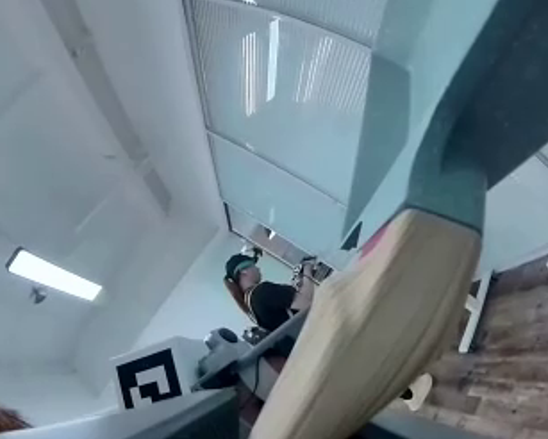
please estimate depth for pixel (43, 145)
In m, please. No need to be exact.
1.9
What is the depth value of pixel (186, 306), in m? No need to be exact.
3.5
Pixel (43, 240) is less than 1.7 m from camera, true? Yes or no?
no
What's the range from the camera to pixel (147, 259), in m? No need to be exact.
3.7
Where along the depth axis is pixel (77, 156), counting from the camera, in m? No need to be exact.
2.2
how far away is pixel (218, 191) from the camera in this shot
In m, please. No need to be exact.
3.0
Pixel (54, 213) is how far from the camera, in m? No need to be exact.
2.2
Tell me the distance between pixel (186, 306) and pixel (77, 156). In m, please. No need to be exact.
2.3
